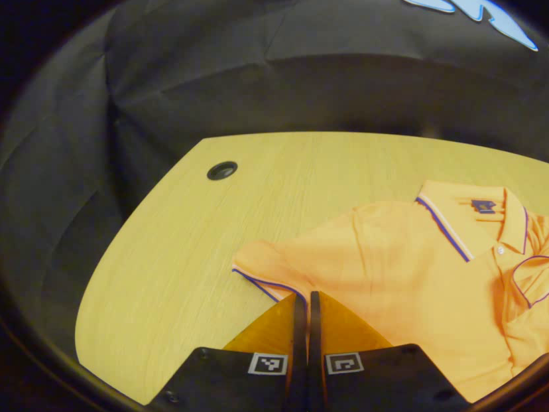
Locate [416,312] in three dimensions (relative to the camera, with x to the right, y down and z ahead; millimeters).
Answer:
(116, 104, 128)

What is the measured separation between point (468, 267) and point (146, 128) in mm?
873

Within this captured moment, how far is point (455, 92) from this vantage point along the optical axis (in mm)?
260

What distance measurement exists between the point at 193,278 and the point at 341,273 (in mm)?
158

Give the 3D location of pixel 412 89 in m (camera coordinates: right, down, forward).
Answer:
(0.272, -0.277, 0.304)

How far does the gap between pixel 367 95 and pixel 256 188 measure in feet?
1.039

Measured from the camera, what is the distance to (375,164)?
31.4 cm

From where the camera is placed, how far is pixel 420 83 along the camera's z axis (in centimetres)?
28.7

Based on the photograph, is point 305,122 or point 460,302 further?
point 305,122

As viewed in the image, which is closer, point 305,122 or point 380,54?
point 380,54

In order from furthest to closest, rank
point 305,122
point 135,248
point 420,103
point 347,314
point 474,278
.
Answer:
1. point 305,122
2. point 420,103
3. point 135,248
4. point 474,278
5. point 347,314

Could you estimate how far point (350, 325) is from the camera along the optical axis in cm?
8.9

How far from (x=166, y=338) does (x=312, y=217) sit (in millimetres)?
233

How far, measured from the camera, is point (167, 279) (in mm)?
217

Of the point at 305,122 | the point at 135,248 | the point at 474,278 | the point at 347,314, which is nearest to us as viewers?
the point at 347,314

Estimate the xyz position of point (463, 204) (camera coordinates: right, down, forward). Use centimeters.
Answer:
(24.4, -0.3, 19.5)

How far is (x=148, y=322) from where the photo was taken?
0.172m

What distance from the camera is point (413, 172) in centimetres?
28.3

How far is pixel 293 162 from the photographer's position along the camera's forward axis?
36.0 centimetres

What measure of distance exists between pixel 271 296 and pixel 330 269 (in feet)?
0.204

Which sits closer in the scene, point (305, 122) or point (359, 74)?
point (359, 74)

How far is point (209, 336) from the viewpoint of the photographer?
0.514 feet

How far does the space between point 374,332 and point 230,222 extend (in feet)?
0.741
